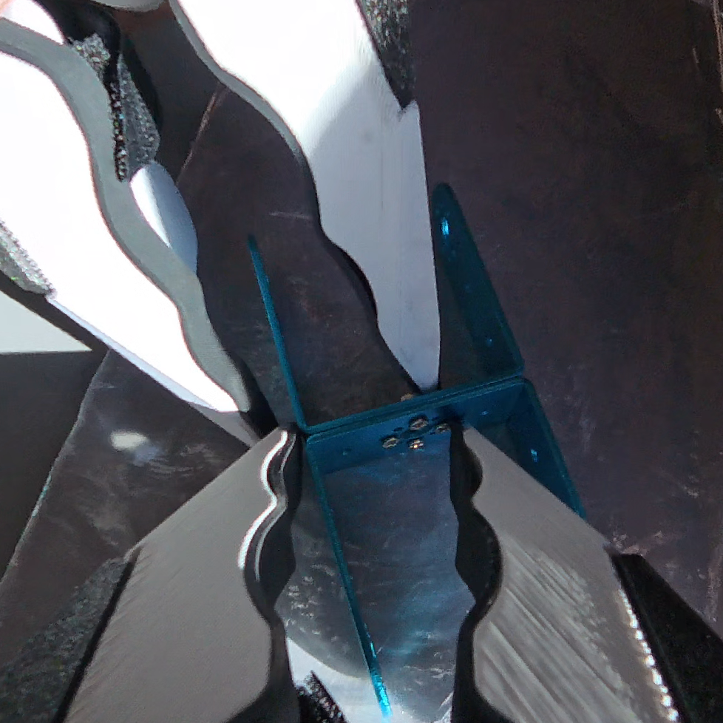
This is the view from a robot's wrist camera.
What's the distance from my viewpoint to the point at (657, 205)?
19.7 centimeters
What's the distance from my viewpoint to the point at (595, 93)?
21.8 centimeters
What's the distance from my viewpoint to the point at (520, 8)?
23.6 centimeters
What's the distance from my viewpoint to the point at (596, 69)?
22.2 centimeters
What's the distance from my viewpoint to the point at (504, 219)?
19.7 centimeters
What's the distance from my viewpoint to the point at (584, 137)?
21.0 centimeters
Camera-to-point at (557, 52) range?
22.6 centimeters
